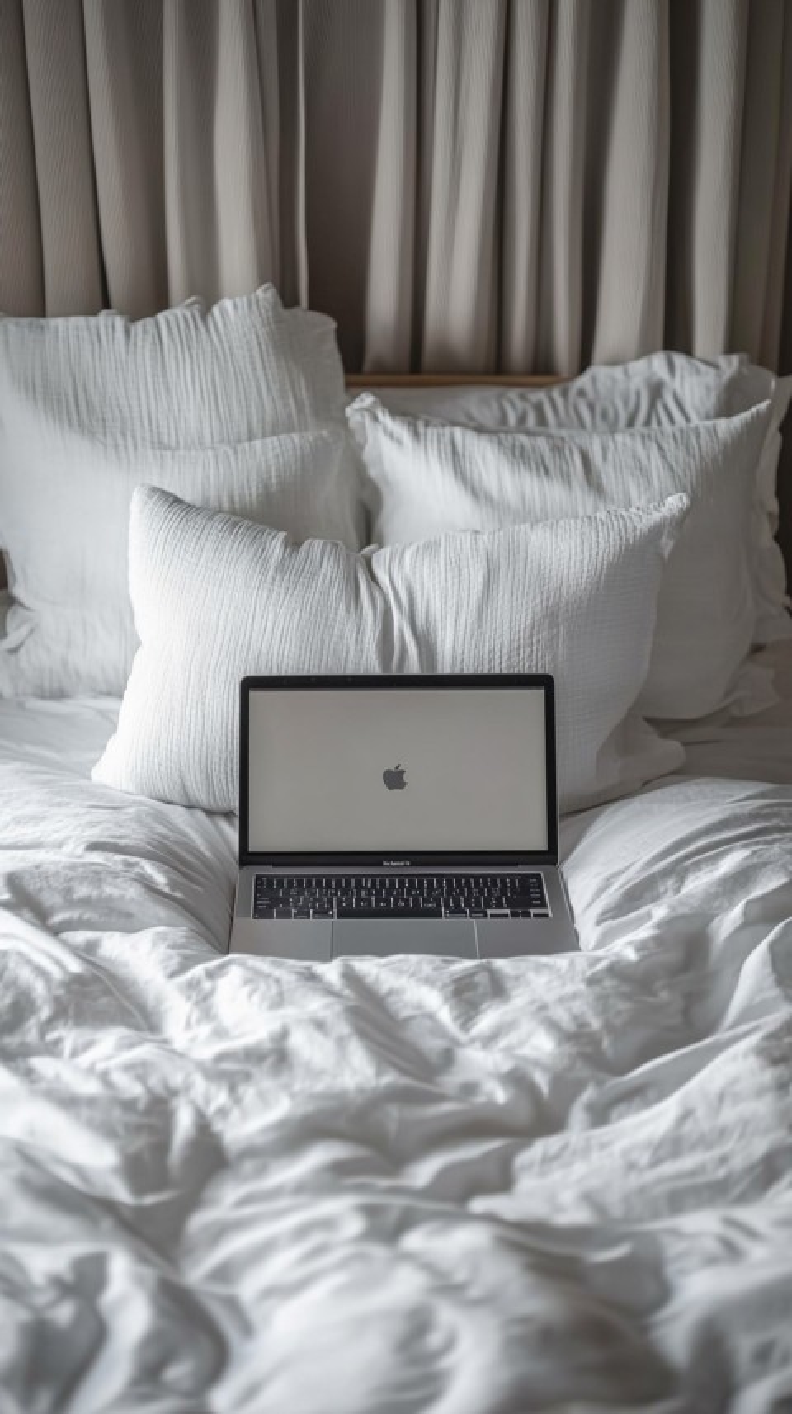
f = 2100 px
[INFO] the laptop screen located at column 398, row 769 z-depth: 2.06m
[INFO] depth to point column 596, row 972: 1.75m
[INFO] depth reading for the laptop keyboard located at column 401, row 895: 2.00m
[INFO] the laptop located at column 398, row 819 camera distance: 2.06m
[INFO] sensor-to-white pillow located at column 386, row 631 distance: 2.11m
